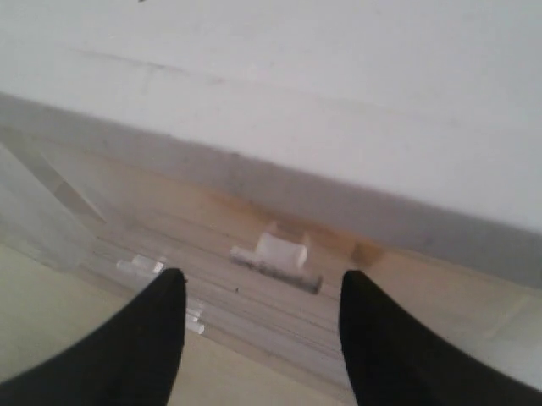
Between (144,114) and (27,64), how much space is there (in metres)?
0.04

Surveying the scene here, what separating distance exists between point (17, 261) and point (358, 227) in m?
0.38

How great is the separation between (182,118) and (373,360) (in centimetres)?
6.7

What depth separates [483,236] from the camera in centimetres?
6.4

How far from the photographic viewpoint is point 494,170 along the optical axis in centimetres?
6.4

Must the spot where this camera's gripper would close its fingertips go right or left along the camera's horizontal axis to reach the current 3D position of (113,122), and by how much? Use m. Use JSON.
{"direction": "left", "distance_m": 0.032}

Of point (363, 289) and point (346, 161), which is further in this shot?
point (363, 289)

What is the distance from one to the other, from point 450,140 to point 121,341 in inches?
2.68

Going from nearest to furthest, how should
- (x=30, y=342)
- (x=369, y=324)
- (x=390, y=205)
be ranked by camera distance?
(x=390, y=205) → (x=369, y=324) → (x=30, y=342)

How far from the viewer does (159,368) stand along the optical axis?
9.0 cm

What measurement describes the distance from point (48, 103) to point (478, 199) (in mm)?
90

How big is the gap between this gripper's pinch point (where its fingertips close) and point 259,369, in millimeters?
182

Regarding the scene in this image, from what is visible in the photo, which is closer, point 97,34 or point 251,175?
point 251,175

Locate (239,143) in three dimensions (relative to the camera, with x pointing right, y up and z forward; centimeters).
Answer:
(-0.6, 0.8, 7.8)

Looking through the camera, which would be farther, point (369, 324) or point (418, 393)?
point (369, 324)

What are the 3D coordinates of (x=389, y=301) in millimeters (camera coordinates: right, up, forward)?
(28, -27, 98)

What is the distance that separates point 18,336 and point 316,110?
345mm

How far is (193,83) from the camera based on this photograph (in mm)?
91

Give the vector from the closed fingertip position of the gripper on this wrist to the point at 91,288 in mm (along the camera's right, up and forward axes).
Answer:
(-141, -51, 217)

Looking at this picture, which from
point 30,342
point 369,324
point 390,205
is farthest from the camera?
point 30,342

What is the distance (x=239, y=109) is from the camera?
0.08 metres

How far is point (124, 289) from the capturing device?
1.081 feet

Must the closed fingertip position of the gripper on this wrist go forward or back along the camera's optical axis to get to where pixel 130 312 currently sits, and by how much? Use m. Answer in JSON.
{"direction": "back", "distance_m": 0.032}

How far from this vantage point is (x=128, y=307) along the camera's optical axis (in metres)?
0.09

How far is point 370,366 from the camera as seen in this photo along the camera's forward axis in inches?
3.75

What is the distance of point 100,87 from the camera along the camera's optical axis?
0.312ft

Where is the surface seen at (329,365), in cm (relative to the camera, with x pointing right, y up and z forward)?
(3.8, -11.4, 26.7)
